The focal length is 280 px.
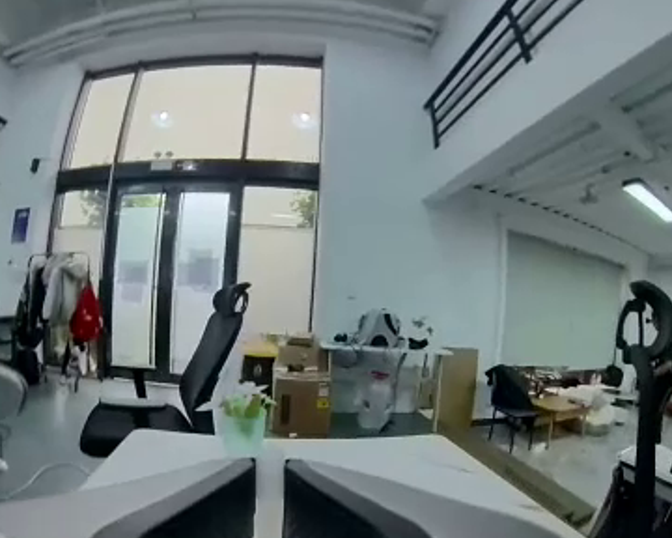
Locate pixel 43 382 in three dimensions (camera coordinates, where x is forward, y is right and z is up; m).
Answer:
(1.912, -3.230, -1.151)

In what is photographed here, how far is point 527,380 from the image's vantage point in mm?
2745

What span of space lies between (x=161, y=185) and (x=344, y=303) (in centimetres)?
253.6

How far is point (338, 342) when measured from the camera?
95.44 inches

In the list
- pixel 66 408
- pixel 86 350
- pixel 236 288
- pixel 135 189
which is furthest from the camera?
pixel 135 189

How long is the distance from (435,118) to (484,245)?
152.0cm

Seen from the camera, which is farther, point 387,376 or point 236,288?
point 387,376

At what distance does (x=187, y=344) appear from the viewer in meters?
2.74

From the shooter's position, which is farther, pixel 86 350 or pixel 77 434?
pixel 86 350

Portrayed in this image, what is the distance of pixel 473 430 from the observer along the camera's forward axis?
2.74 m

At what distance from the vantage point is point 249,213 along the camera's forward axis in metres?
3.16

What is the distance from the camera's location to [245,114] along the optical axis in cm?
324.8

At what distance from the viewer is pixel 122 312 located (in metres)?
2.62

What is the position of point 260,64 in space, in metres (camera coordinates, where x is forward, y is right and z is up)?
(3.393, -0.866, 2.781)

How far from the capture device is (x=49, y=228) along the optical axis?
2523 mm

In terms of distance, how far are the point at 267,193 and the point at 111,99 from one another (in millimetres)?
2733

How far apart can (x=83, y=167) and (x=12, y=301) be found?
198.4cm

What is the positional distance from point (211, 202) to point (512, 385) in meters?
3.82

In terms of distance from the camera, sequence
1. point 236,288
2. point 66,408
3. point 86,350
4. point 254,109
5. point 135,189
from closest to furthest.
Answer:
point 236,288 < point 66,408 < point 86,350 < point 135,189 < point 254,109

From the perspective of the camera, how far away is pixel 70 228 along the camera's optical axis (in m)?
2.62

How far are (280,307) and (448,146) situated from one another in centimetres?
238.4

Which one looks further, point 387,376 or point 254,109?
point 254,109

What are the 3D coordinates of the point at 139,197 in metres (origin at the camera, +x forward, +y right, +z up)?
(2.865, -2.289, 0.962)
